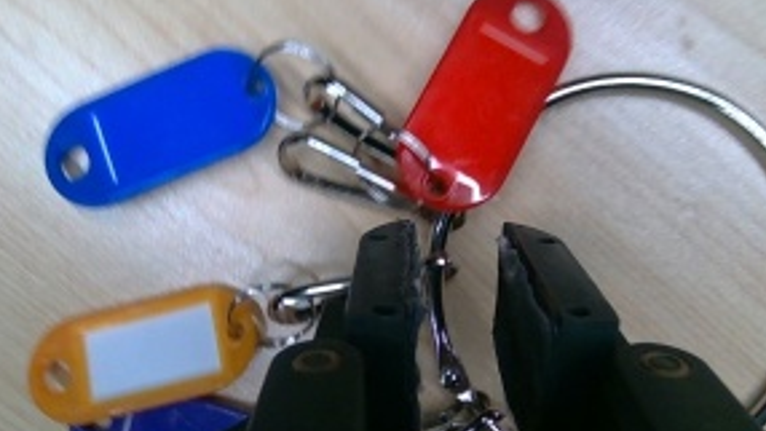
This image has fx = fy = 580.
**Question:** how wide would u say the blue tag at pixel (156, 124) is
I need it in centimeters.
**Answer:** 2 centimeters

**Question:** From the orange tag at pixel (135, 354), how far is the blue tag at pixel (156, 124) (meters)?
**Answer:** 0.05 meters

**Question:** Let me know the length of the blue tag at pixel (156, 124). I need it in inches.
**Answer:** 2 inches

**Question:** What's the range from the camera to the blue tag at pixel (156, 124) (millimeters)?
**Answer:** 113 millimeters

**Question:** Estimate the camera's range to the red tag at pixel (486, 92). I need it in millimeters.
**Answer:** 112 millimeters

